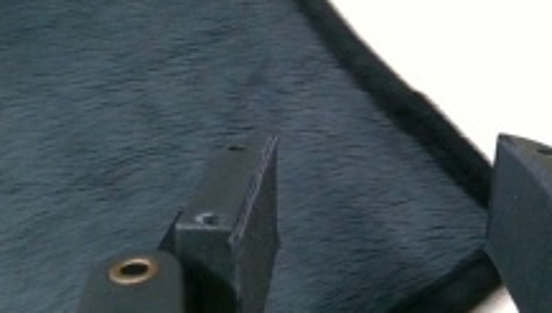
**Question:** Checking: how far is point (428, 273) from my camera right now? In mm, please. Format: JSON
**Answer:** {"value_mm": 136}

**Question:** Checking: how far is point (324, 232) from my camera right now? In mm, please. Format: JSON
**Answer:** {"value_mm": 145}

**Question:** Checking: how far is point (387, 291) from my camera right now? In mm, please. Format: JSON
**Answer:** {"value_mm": 136}

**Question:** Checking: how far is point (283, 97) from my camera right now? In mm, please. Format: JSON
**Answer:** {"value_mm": 174}

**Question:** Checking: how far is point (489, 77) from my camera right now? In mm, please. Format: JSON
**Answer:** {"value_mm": 164}

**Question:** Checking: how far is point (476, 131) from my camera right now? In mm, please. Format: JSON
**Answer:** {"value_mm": 155}

